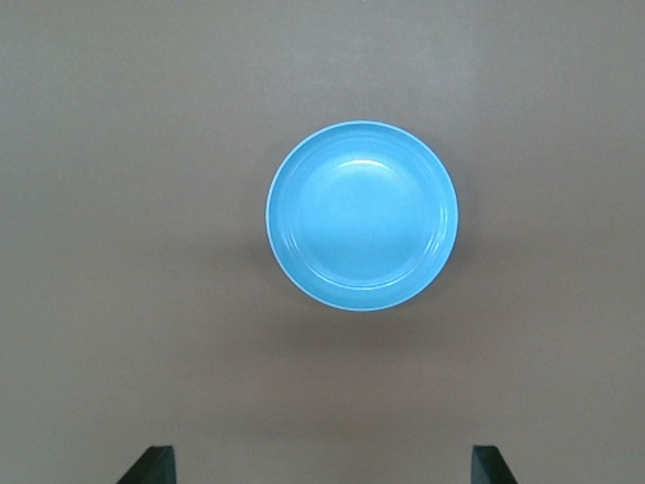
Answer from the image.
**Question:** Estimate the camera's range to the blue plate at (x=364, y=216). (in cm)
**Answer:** around 53.5 centimetres

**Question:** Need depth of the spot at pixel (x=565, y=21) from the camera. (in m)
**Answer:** around 0.486 metres

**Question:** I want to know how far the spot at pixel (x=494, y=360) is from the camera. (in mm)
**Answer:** around 562 millimetres

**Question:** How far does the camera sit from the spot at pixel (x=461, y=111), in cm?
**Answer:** around 51.2 centimetres

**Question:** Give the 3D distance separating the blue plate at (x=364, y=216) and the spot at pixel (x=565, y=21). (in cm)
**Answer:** around 27.6 centimetres

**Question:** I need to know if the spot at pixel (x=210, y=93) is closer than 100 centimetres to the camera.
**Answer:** yes

